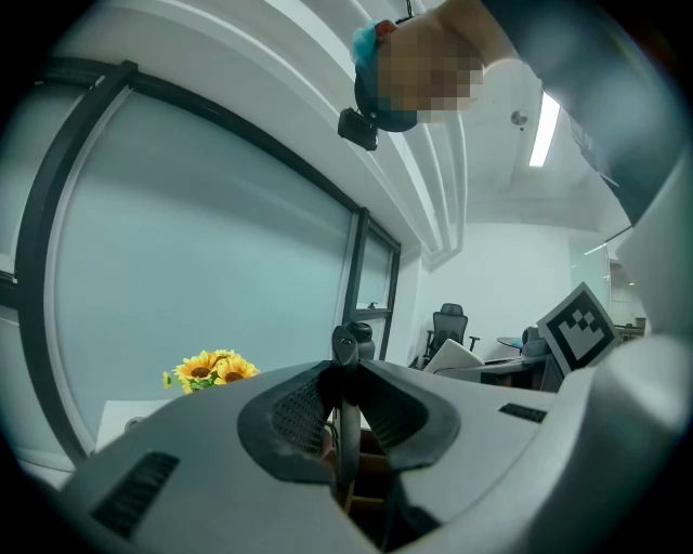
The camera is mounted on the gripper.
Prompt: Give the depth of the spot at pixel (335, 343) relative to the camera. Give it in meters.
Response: Roughly 0.107 metres

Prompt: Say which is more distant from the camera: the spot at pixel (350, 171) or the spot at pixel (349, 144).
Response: The spot at pixel (350, 171)

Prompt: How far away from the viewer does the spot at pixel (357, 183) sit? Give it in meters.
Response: Roughly 0.977 metres

